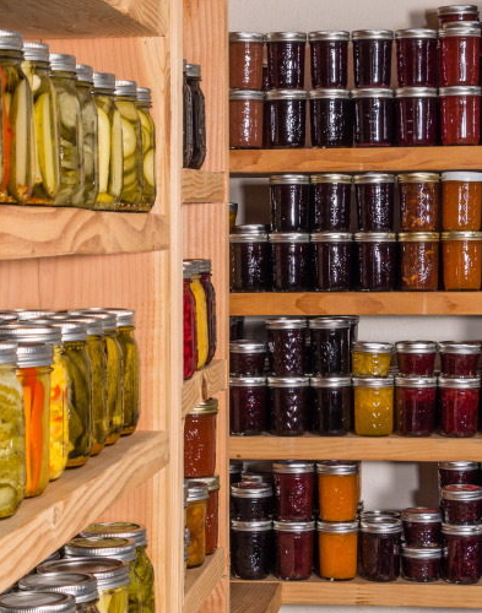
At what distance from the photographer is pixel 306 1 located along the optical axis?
292cm

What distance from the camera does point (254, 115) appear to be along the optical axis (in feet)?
8.62

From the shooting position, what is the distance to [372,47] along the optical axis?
2.61 meters

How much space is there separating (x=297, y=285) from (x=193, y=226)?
25.5 inches

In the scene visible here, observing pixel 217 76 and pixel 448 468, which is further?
pixel 448 468

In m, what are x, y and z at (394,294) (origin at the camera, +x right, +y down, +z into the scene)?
(0.31, -0.02, 2.59)

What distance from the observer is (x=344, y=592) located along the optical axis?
2.60 meters

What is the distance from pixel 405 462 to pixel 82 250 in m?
1.88

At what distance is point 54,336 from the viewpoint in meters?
1.15

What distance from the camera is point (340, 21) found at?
2.91 m

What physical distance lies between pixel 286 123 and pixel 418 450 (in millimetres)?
712

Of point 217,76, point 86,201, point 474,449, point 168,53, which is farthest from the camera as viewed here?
point 474,449

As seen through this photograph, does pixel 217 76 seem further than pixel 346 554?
No

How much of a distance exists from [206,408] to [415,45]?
104cm

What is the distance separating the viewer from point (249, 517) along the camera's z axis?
8.55 feet

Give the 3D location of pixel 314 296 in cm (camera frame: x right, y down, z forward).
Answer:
(15, -2, 260)

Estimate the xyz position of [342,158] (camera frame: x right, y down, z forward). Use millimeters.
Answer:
(206, -299, 2601)

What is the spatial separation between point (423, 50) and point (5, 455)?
1.79 meters

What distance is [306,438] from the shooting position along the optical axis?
103 inches

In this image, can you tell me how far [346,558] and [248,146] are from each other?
856 millimetres

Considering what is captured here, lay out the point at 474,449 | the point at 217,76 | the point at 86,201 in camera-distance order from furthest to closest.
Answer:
the point at 474,449
the point at 217,76
the point at 86,201

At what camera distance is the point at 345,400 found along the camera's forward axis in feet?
8.64
